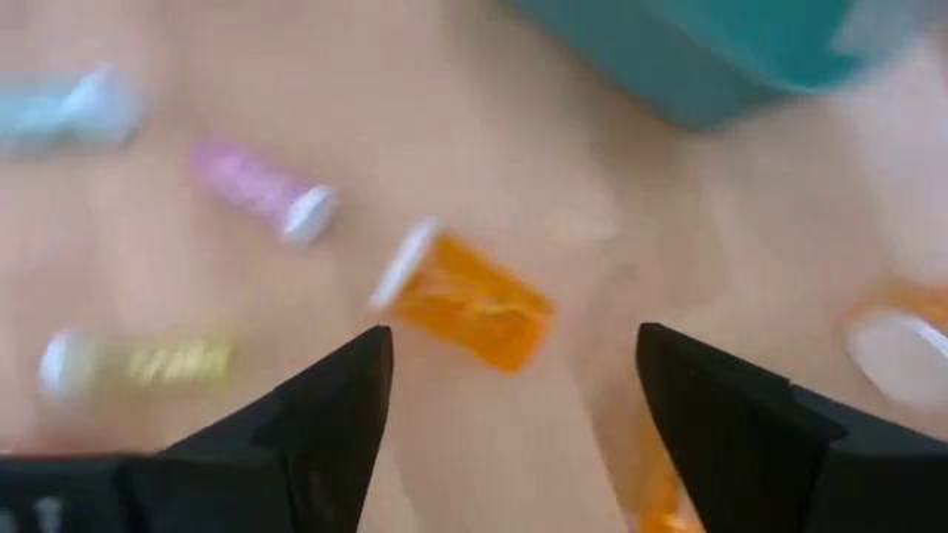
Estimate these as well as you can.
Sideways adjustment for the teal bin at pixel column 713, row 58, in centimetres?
right 8.1

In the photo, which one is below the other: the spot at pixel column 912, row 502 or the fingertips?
the spot at pixel column 912, row 502

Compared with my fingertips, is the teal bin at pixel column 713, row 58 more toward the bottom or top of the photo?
top

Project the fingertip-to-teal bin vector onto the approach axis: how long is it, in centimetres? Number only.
10.1

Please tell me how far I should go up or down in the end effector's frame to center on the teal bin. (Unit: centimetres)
up 6.6

